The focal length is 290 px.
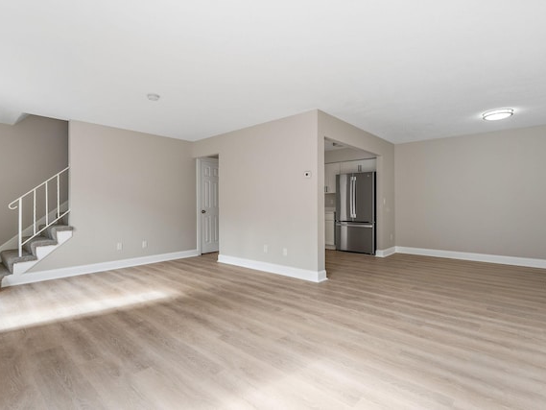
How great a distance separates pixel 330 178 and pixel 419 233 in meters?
2.44

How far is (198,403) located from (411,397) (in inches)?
48.9

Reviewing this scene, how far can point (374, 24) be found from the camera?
2.33 m

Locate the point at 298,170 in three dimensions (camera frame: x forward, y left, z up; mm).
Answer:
(4560, -402, 537)

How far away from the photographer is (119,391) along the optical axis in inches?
71.0

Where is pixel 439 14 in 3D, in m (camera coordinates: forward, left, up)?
(2.21, -1.25, 1.42)

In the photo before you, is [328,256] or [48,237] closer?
[48,237]

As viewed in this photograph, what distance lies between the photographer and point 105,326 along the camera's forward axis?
277 centimetres

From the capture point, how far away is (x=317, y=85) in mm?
3518

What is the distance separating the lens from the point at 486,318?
294cm

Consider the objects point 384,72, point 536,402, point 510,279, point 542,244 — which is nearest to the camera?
point 536,402

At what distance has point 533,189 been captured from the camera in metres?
5.33

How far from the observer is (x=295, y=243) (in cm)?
464

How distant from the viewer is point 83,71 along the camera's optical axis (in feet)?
10.1

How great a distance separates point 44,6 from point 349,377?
10.9ft

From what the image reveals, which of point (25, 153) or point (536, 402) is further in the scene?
point (25, 153)

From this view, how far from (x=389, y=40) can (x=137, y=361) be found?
3282mm

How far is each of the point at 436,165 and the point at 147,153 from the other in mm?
6003

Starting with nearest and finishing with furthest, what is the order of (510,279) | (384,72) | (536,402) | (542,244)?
(536,402) → (384,72) → (510,279) → (542,244)

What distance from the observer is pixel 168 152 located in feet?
20.0

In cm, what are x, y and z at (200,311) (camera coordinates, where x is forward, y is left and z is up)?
(316, 79, -115)

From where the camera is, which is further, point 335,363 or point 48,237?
point 48,237

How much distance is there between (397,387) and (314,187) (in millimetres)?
2890
